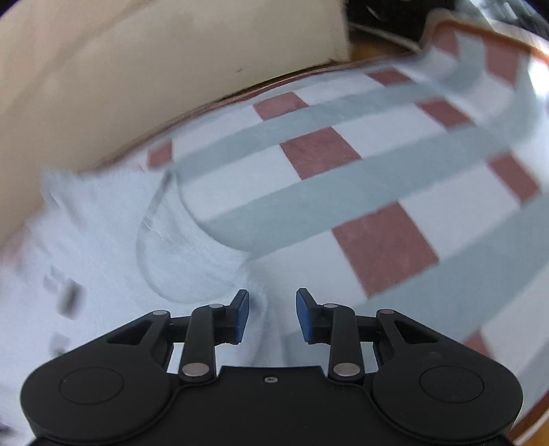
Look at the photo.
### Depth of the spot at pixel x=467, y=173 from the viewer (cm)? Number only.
20

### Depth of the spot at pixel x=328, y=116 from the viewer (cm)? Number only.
30

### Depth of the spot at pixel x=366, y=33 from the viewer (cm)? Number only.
50

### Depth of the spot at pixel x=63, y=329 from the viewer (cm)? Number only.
21

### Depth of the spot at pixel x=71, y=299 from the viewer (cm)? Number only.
23

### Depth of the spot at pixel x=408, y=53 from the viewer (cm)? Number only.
38

